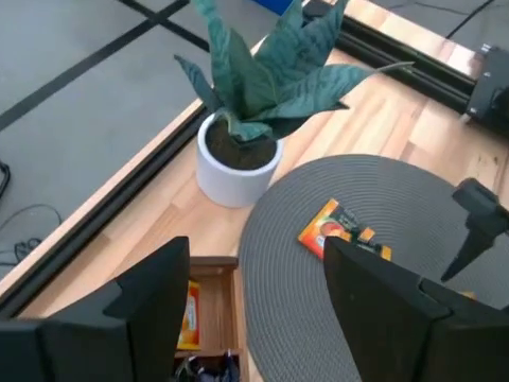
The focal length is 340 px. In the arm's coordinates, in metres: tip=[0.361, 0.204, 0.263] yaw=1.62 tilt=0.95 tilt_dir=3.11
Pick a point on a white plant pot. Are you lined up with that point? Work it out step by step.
White plant pot: at (235, 187)
Going straight down, the gripper lands at: (213, 361)
Offset right in the image ≈ 0.020 m
Offset up in the image ≈ 0.175 m
Image right, in the arm's axes = (cos(yaw), sin(yaw)) = (cos(1.62), sin(1.62)) = (-0.049, 0.999)
Image up, in the arm's axes = (-sin(yaw), cos(yaw)) = (-0.999, -0.049)
Move = offset right × image right + offset up × image up = 0.020 × (-0.049, 0.999) + 0.175 × (-0.999, -0.049) = (-0.176, 0.011) m
Goal = tip + move = (0.361, 0.204) + (-0.176, 0.011) = (0.185, 0.215) m
Distance to move = √((-0.176)² + 0.011²) = 0.176 m
Lined up (within 0.02 m)? 0.176 ≥ 0.02, so no
